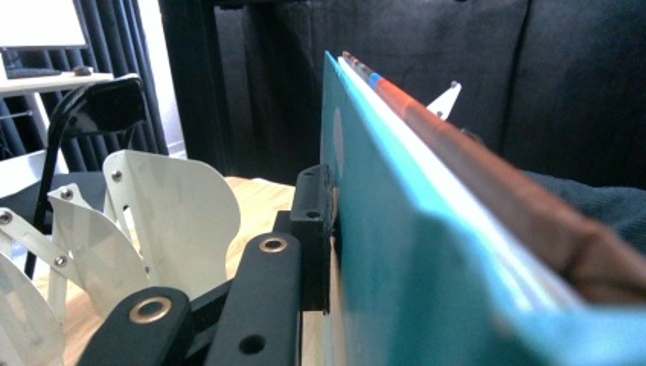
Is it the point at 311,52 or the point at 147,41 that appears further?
the point at 147,41

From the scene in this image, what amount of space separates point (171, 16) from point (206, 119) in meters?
0.434

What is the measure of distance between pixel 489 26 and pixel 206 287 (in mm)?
1099

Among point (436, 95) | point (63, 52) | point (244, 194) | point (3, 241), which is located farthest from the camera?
point (63, 52)

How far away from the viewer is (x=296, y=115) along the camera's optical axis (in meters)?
1.508

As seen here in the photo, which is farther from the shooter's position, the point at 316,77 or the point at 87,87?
the point at 316,77

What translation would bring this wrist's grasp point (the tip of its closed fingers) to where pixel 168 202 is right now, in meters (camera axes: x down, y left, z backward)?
(0.010, 0.160, -0.207)

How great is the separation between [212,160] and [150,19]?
1.324m

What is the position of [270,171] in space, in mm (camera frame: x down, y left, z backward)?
(-63, 271, -1703)

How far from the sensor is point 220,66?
4.823 ft

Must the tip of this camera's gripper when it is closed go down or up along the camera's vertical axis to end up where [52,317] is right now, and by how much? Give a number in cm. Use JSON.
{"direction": "down", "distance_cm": 7.4}

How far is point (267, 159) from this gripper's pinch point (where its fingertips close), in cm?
160.3

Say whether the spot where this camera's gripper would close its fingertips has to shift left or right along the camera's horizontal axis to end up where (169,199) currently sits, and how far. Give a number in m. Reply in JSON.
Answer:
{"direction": "left", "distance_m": 0.158}

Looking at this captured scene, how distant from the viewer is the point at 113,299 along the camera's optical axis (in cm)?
29.6

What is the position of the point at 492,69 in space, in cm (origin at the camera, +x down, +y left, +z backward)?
(-36.5, -54.2, -105.1)

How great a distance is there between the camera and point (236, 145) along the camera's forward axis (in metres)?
1.655

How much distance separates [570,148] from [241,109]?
4.340ft

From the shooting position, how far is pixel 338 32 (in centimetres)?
127.1

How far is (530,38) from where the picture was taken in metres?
0.975

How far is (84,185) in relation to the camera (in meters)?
1.101

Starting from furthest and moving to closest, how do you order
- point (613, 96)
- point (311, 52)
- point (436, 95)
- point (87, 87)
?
point (311, 52)
point (436, 95)
point (613, 96)
point (87, 87)

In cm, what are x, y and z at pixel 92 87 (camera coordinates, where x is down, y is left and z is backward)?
(-24.8, 59.7, -84.7)

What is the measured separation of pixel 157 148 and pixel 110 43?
740 mm

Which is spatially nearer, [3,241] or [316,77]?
[3,241]

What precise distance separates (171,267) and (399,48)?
3.577 feet

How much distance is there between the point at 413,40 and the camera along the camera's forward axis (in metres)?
1.141

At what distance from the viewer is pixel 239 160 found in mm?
1685
